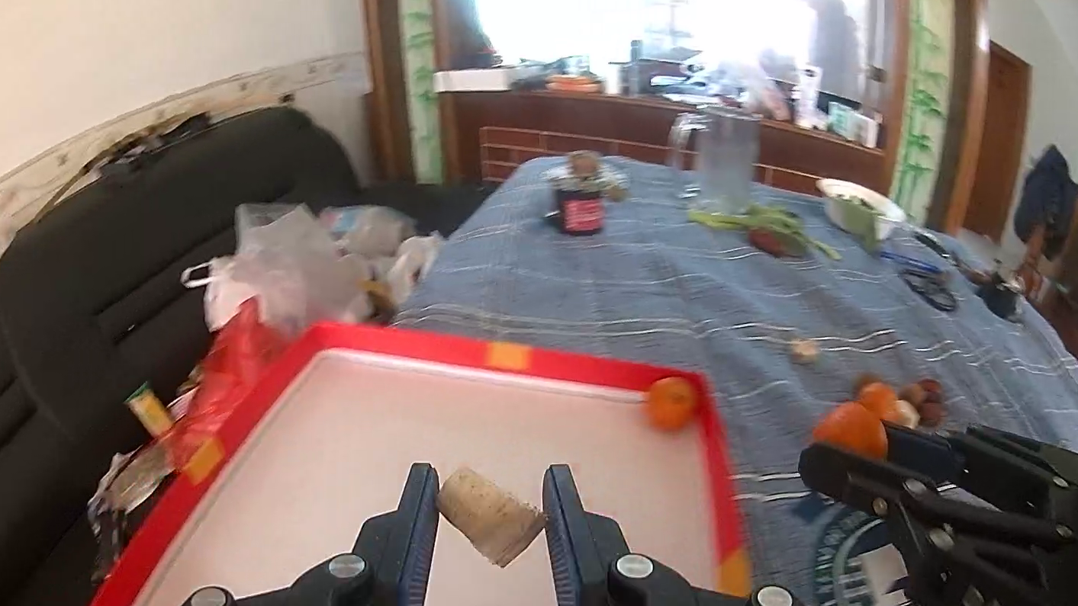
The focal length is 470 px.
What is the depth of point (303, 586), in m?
0.071
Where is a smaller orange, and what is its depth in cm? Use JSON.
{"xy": [878, 399], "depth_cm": 23.5}
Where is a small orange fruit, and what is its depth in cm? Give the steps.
Position in the image: (670, 402)
Endpoints: (670, 376), (670, 431)
Size in pixels = 431 − 376 = 55 px
True size ≈ 3.1 cm
Depth = focal length × true size ÷ size in pixels = 470 × 3.1 ÷ 55 = 26.5 cm
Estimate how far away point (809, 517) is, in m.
0.205
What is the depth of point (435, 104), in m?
1.349
